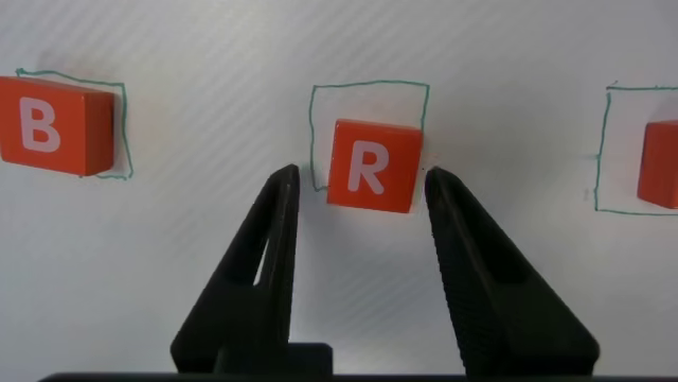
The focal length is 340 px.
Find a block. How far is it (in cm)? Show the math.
Position in the image: (55, 115)
Endpoints: (47, 169), (63, 84)
Size in pixels = √((63 − 47)² + (169 − 84)²) = 86 px
Physical size ≈ 3.0 cm
Distance from the camera = focal length × physical size ÷ size in pixels = 340 × 3.0 ÷ 86 = 11.9 cm
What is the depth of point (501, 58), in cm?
12.0
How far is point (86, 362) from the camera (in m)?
0.158
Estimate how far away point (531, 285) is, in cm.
7.7
